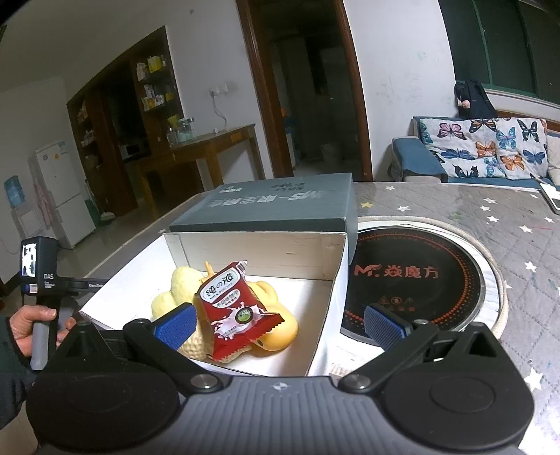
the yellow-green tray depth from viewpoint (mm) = Not in this picture
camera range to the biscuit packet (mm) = 206
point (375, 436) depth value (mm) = 35
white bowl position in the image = No white bowl visible
